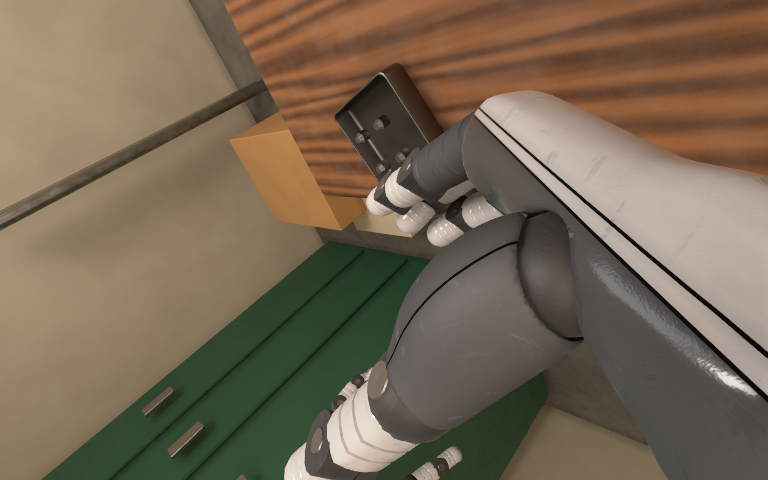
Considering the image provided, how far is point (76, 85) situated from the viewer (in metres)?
1.980

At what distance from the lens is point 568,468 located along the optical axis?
201.9 cm

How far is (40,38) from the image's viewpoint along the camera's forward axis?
187.8 cm

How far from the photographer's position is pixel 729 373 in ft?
0.208

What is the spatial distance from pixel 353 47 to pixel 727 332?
57.1 centimetres

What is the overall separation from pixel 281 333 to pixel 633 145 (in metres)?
2.216

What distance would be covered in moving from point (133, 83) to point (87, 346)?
52.20 inches

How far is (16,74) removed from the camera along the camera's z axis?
72.37 inches

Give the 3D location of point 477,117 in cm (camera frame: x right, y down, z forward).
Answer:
(3.5, -4.6, 15.9)

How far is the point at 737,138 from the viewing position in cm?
34.4

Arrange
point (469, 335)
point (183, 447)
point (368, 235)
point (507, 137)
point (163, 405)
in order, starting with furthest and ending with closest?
1. point (368, 235)
2. point (163, 405)
3. point (183, 447)
4. point (507, 137)
5. point (469, 335)

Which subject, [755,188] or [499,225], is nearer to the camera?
[755,188]

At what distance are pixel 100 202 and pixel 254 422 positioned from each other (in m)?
1.314

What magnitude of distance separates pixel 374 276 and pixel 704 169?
221.4 cm

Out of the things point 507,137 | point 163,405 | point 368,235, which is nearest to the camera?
point 507,137

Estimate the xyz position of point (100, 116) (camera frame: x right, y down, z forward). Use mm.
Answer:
(-1362, -593, 2053)

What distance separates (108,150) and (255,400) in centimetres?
140.2

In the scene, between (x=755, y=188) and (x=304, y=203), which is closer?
(x=755, y=188)

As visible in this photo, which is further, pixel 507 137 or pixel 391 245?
pixel 391 245

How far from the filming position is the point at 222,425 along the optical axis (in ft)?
5.847

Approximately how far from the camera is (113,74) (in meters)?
2.070

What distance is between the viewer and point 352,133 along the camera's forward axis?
2.072ft

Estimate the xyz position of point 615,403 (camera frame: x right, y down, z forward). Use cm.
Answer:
(104.9, 74.1, 193.6)
